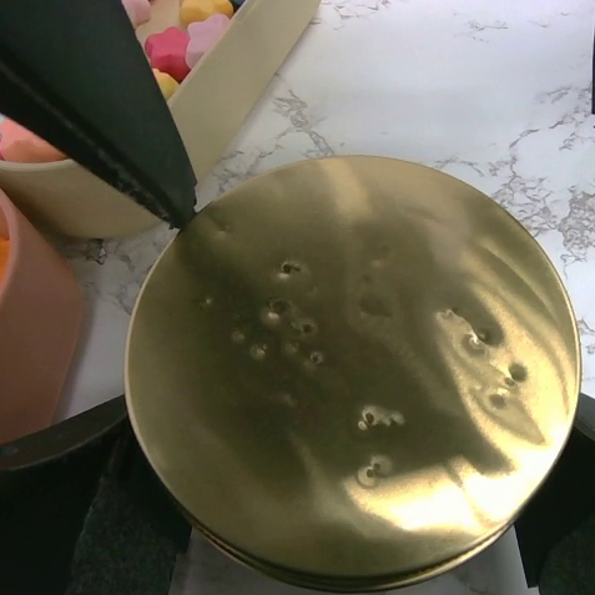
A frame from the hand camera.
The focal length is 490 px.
For a two-finger grasp, how wide is the gold lid located at (353,362)? Reply in plain English. I'd put it at 79 millimeters.
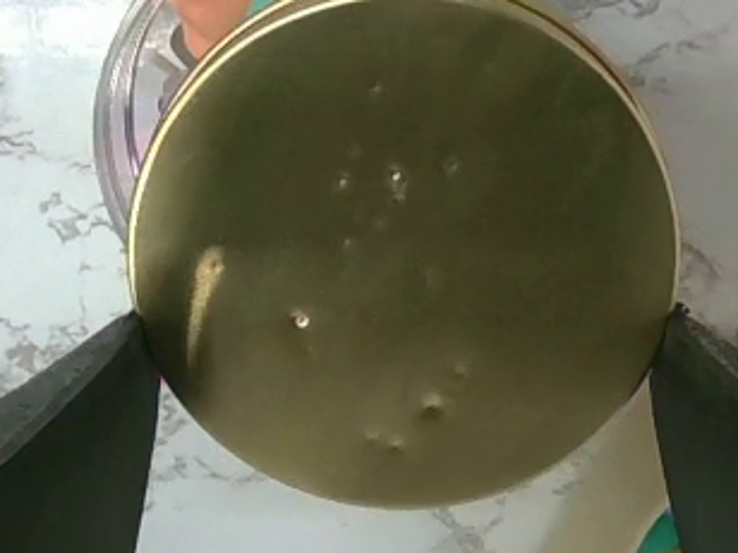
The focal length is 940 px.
For a two-finger grasp, how wide is the round gold lid located at (403,233)? Reply in plain English. I'd put it at 78 millimeters.
